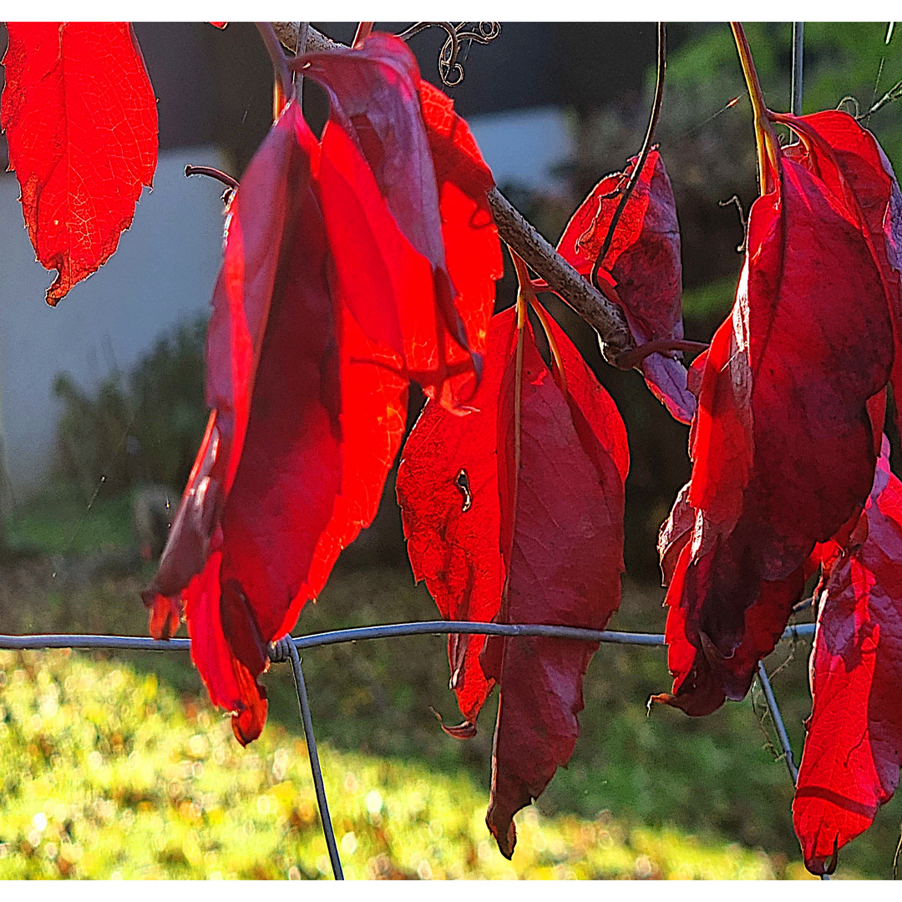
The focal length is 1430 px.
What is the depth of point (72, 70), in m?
0.315
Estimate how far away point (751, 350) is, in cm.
26.5
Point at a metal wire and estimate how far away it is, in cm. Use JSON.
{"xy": [336, 632], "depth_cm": 37.6}
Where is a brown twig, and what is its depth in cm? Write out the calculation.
Location: (528, 245)
Opposite edges: (280, 22), (631, 346)
Span in pixels = √((631 - 280)² + (346 - 22)²) = 478 px
Physical span ≈ 10.2 cm
Distance from the camera = focal length × physical span / span in pixels = 1430 × 10.2 / 478 = 30.5 cm
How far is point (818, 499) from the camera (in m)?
0.260
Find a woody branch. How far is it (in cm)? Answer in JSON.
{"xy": [618, 341], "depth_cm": 32.5}
